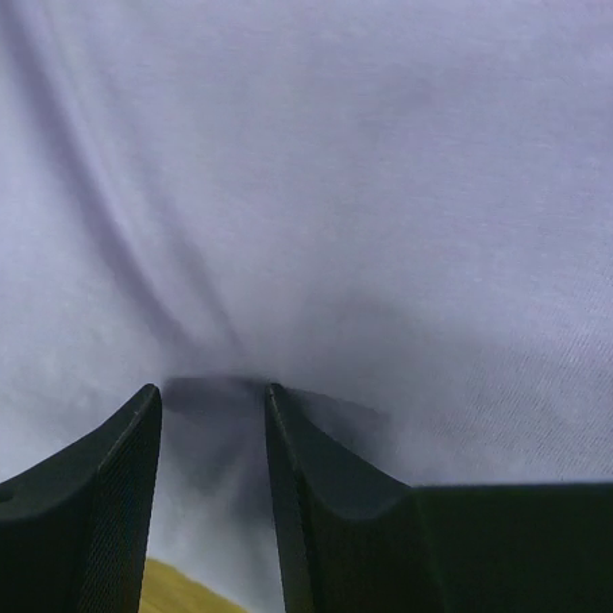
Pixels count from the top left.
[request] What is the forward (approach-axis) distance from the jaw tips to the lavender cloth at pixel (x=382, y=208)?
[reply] approximately 0.027 metres
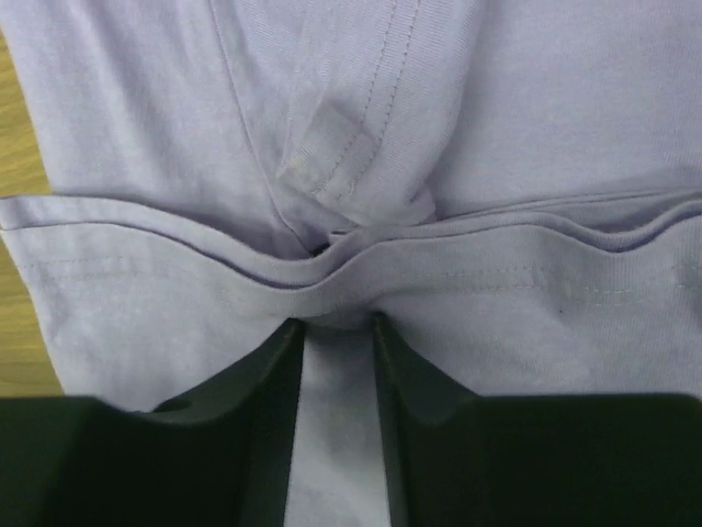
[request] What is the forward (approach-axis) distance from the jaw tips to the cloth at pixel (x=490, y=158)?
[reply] approximately 0.023 metres
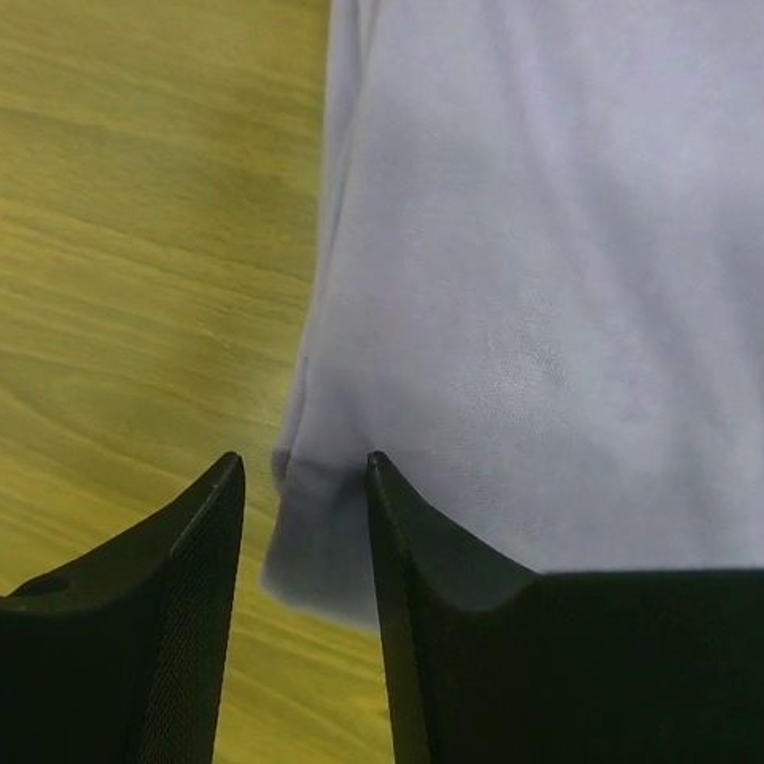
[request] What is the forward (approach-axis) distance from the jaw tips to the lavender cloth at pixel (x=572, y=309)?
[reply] approximately 0.031 metres
